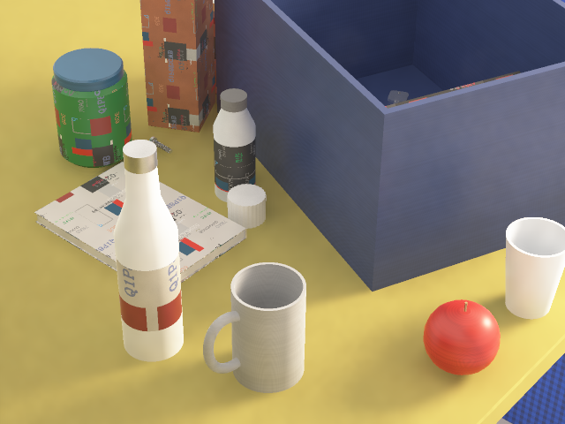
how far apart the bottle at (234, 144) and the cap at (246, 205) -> Straight line: 0.07m.
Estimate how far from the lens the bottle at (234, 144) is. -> 1.35m.
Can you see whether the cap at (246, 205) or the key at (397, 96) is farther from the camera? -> the key
